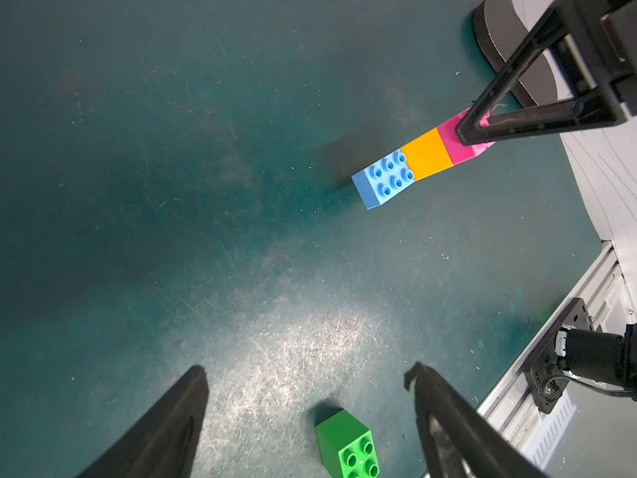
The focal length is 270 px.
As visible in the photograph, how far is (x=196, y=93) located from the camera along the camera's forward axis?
215 millimetres

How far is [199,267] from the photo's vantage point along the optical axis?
201 millimetres

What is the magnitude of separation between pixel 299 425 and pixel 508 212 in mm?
395

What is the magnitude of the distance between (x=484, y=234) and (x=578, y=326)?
0.784ft

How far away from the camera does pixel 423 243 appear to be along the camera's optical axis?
315 millimetres

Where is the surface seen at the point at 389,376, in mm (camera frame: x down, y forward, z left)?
(128, 271, -70)

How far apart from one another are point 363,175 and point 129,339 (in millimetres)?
204

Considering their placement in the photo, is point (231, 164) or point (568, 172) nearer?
point (231, 164)

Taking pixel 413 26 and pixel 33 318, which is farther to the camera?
pixel 413 26

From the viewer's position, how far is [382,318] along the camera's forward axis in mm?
275

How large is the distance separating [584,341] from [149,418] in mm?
514

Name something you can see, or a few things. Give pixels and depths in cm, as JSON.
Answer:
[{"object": "green brick", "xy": [344, 443], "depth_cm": 20.3}]

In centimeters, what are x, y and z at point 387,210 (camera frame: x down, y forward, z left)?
(-3.0, 29.6, -7.6)

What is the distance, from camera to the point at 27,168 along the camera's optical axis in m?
0.162

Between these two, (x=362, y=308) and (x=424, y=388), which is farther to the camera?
(x=362, y=308)

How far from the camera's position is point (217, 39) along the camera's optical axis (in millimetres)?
229

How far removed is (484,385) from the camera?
33.7 cm

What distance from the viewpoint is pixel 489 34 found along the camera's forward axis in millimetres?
403
